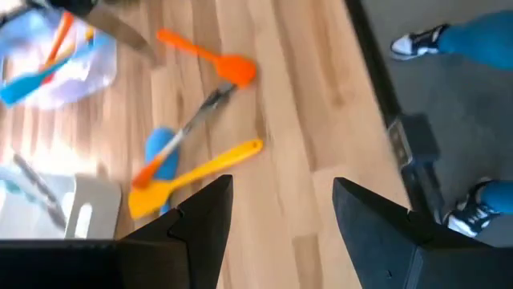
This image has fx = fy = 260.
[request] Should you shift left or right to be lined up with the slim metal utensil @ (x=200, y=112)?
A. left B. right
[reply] A. left
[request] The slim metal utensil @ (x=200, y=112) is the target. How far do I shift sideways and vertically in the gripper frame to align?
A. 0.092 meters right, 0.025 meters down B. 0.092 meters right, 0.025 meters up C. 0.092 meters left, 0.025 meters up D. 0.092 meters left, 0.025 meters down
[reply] D. 0.092 meters left, 0.025 meters down
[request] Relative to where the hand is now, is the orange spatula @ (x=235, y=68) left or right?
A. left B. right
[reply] A. left
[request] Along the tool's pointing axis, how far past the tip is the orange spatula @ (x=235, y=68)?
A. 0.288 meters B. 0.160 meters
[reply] A. 0.288 meters
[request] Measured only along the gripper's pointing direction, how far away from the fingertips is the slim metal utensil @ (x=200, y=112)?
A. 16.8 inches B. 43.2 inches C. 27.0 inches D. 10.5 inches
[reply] D. 10.5 inches
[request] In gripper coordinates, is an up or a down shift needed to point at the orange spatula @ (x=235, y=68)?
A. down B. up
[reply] B. up
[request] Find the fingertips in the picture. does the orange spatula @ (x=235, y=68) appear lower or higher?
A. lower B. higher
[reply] B. higher
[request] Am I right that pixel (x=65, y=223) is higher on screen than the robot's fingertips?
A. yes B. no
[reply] B. no
